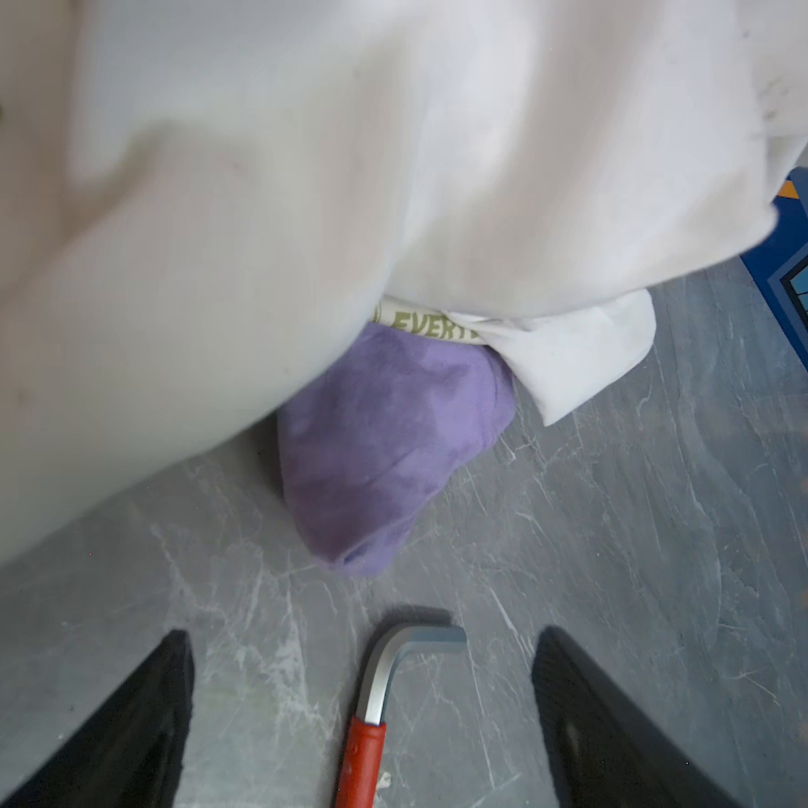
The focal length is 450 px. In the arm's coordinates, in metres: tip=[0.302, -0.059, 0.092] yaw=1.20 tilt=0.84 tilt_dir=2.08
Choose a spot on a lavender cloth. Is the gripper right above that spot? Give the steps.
Lavender cloth: at (409, 405)
Where the gripper would land: (236, 582)
Error right in the image ~ 0.041 m
Error up in the image ~ 0.057 m
Image right, in the arm's axes = (cos(yaw), sin(yaw)) = (cos(1.20), sin(1.20)) = (0.362, 0.932)
Image up, in the arm's axes = (-sin(yaw), cos(yaw)) = (-0.932, 0.362)
Move = error right * image right + error up * image up = 0.041 * (0.362, 0.932) + 0.057 * (-0.932, 0.362) = (-0.038, 0.059) m
New position = tip + move = (0.302, -0.059) + (-0.038, 0.059) = (0.264, 0.000) m
Length of the move = sqrt((-0.038)**2 + 0.059**2) = 0.070 m
Lined up (within 0.02 m)? 0.070 >= 0.02, so no
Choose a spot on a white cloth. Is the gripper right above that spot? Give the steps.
White cloth: at (503, 161)
Where the gripper would land: (236, 582)
Error right in the image ~ 0.013 m
Error up in the image ~ 0.094 m
Image right, in the arm's axes = (cos(yaw), sin(yaw)) = (cos(1.20), sin(1.20)) = (0.362, 0.932)
Image up, in the arm's axes = (-sin(yaw), cos(yaw)) = (-0.932, 0.362)
Move = error right * image right + error up * image up = 0.013 * (0.362, 0.932) + 0.094 * (-0.932, 0.362) = (-0.083, 0.046) m
New position = tip + move = (0.302, -0.059) + (-0.083, 0.046) = (0.219, -0.013) m
Length of the move = sqrt((-0.083)**2 + 0.046**2) = 0.095 m
Lined up (within 0.02 m)? 0.095 >= 0.02, so no
